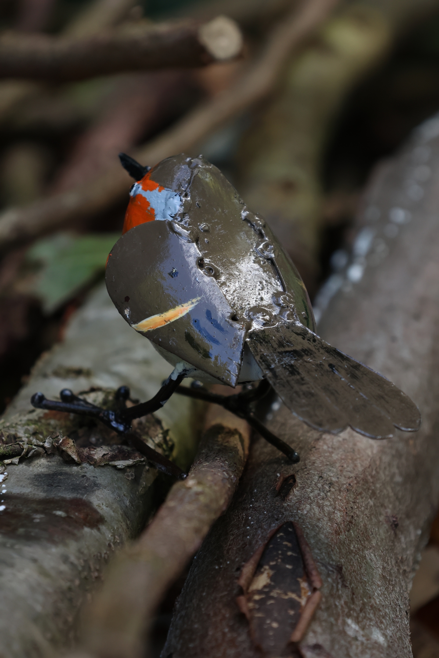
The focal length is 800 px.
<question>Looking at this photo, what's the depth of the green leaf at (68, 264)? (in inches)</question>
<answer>The depth is 14.8 inches.</answer>
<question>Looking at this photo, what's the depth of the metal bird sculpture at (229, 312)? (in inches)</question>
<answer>The depth is 8.9 inches.</answer>
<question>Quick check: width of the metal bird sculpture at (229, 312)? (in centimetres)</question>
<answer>I'd estimate 7.0 centimetres.</answer>
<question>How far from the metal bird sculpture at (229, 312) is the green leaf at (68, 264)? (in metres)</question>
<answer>Roughly 0.169 metres in a straight line.</answer>
